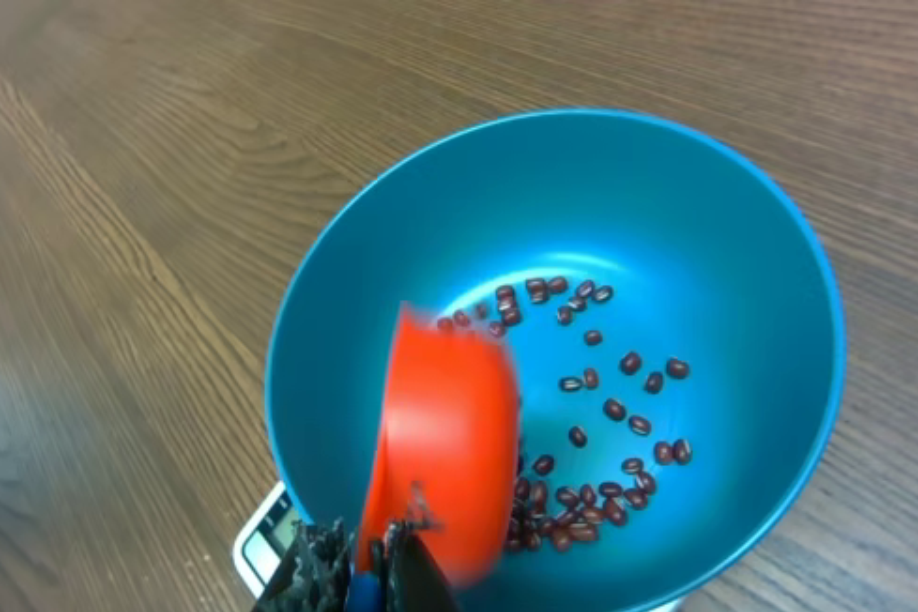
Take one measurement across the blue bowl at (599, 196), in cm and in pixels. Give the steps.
Actual size ~ 16.7 cm
Edge pixels: (333, 222), (793, 499)
Size in the image = sqrt((793 - 333)**2 + (499 - 222)**2) = 537 px
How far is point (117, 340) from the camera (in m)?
0.41
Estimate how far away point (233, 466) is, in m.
0.33
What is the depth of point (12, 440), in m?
0.41
